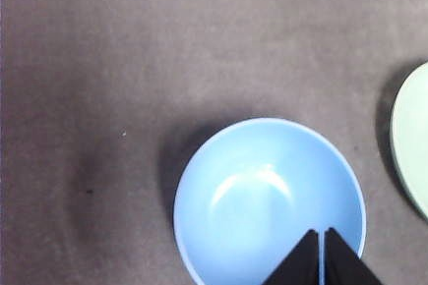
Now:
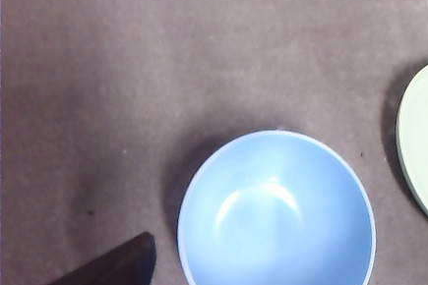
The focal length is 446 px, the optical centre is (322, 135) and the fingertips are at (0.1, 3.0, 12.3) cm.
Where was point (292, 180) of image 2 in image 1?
[287, 168]
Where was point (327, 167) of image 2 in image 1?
[321, 157]
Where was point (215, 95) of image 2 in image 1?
[215, 84]
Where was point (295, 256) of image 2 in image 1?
[287, 241]
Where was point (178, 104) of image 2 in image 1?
[178, 91]
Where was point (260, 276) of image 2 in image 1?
[252, 260]
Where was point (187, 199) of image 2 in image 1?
[184, 178]
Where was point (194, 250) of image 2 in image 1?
[189, 229]
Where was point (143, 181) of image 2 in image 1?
[141, 163]
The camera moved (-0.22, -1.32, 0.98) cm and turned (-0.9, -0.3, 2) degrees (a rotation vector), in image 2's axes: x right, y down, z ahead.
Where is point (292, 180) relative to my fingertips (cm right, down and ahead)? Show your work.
Same point in image 1: (287, 168)
Lens distortion: small
With the camera's turn undone = (287, 168) rotated by (0.9, 0.3, -2) degrees = (290, 162)
Parallax in y = 162 - 180 = -18 px
Pixels from centre = 162 - 135 = 27 px
Depth = (focal length · move down - pixels from centre · move ahead) / parallax = (446 · (-1.32) - 27 · 0.98) / (-18) = (-588.72 - 26.46) / (-18) = -615.18 / (-18) = 34.2 cm
Right of the camera = (x - centre x) · depth / focal length = (292 - 322) · 34.2 / 446 = -2.3 cm
Down from the camera = (y - centre y) · depth / focal length = (180 - 135) · 34.2 / 446 = 3.5 cm
Offset = (right, down, depth) - fingertips = (-2.3, 3.5, 34.2) - (0.1, 3.0, 12.3) = (-2.4, 0.5, 21.9) cm
If I closed now, would that point be between the fingertips? no
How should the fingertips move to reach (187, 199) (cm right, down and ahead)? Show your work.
Same point in image 1: (184, 178)
Lens distortion: small
With the camera's turn undone = (184, 178) rotated by (0.9, 0.3, -2) degrees = (188, 176)
Parallax in y = 176 - 199 = -23 px
Pixels from centre = 176 - 135 = 41 px
Depth = (focal length · move down - pixels from centre · move ahead) / parallax = (446 · (-1.32) - 41 · 0.98) / (-23) = (-588.72 - 40.18) / (-23) = -628.9 / (-23) = 27.3 cm
Right of the camera = (x - centre x) · depth / focal length = (187 - 322) · 27.3 / 446 = -8.3 cm
Down from the camera = (y - centre y) · depth / focal length = (199 - 135) · 27.3 / 446 = 3.9 cm
Offset = (right, down, depth) - fingertips = (-8.3, 3.9, 27.3) - (0.1, 3.0, 12.3) = (-8.4, 0.9, 15.0) cm
If I closed now, would that point be between the fingertips? no
